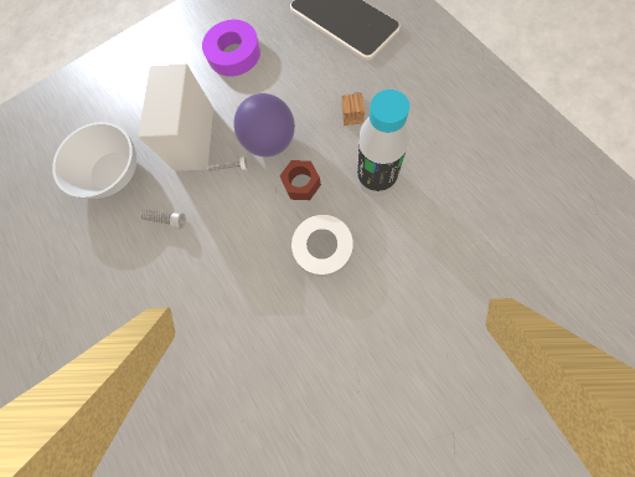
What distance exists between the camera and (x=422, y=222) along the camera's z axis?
1.189 ft

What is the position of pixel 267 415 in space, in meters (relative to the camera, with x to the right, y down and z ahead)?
(-0.048, 0.170, 0.325)

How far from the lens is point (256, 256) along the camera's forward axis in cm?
36.9

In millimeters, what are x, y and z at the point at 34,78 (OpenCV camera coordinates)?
(-1145, -644, 1364)

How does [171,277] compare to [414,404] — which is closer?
[414,404]

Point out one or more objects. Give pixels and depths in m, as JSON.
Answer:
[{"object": "bottle", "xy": [383, 143], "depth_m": 0.279}, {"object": "block", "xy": [352, 109], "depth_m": 0.380}, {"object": "nut", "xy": [299, 170], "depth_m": 0.381}, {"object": "ball", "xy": [264, 124], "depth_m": 0.342}, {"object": "box", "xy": [176, 118], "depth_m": 0.336}, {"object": "bolt", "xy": [239, 163], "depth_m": 0.390}]

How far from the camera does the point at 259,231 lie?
0.376 m

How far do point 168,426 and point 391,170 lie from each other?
32.9 centimetres

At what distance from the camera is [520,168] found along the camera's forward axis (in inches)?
14.53

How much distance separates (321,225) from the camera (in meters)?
0.352

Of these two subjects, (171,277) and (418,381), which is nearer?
(418,381)

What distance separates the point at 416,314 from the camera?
0.338 meters

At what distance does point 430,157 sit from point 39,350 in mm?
478

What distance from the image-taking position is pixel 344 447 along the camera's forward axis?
31.2 centimetres

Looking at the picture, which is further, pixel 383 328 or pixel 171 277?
pixel 171 277

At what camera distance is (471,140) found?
38.3 centimetres

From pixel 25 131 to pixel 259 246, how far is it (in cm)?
36.0

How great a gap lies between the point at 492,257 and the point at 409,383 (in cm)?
15.2
